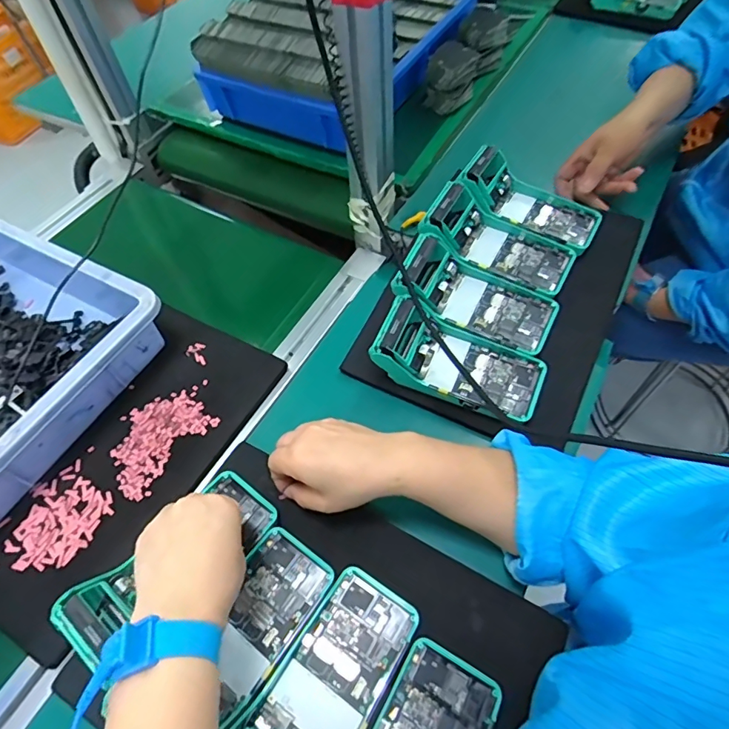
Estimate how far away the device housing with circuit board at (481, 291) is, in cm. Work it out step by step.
Opposite edges: (404, 262), (547, 337)
Physical size ~ 17.8 cm
Size in pixels = sqrt((547 - 404)**2 + (337 - 262)**2) = 161 px
Focal length ~ 480 px
Distance from the camera = focal length * physical size / size in pixels = 480 * 17.8 / 161 = 53.1 cm
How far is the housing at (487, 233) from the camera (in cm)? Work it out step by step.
Opposite edges: (433, 204), (563, 283)
Physical size ~ 17.6 cm
Size in pixels = sqrt((563 - 433)**2 + (283 - 204)**2) = 152 px
Distance from the camera = focal length * physical size / size in pixels = 480 * 17.6 / 152 = 55.6 cm
